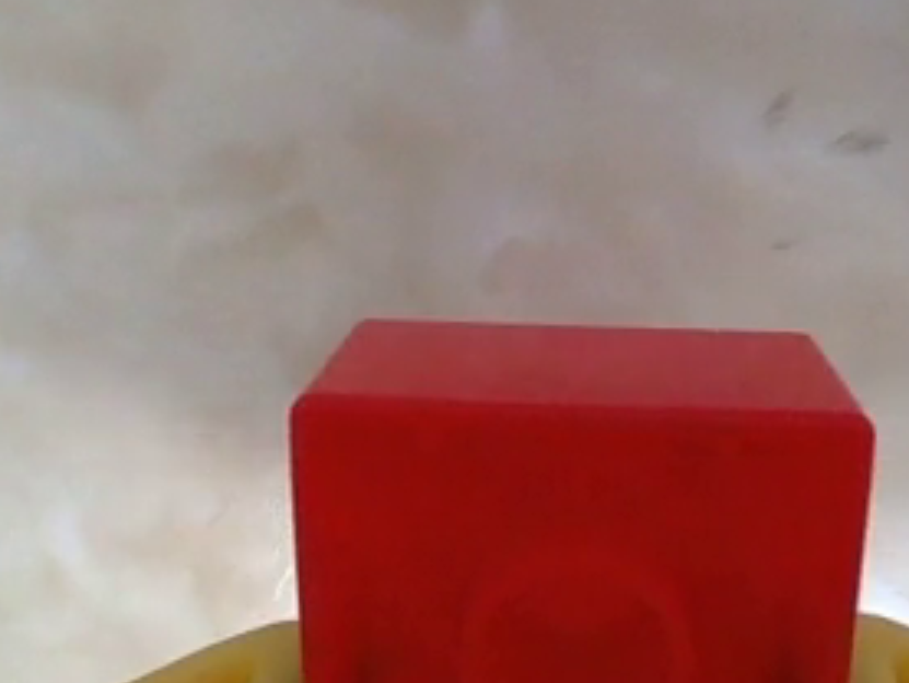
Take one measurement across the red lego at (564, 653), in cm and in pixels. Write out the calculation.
Real size ≈ 3.0 cm
Opposite edges: (303, 653), (848, 653)
Size in the image = 848 - 303 = 545 px
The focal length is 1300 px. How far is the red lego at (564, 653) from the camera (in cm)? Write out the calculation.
Depth = focal length × real size / size in the image = 1300 × 3.0 / 545 = 7.2 cm
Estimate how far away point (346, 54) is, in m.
0.148
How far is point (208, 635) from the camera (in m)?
0.153
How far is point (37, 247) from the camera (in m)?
0.150
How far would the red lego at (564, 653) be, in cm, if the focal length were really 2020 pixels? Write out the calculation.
Depth = focal length × real size / size in the image = 2020 × 3.0 / 545 = 11.1 cm
